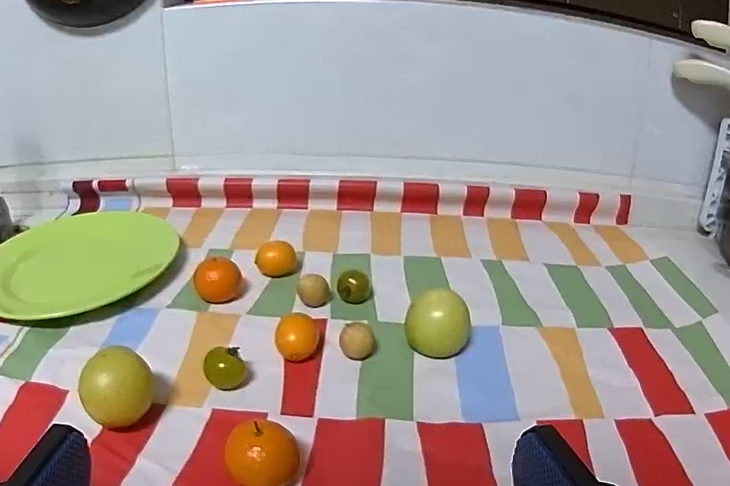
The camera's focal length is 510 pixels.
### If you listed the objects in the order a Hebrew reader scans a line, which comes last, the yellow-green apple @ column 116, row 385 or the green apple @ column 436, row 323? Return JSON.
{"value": "the yellow-green apple"}

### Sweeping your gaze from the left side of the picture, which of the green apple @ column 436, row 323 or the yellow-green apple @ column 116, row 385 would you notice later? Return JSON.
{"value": "the green apple"}

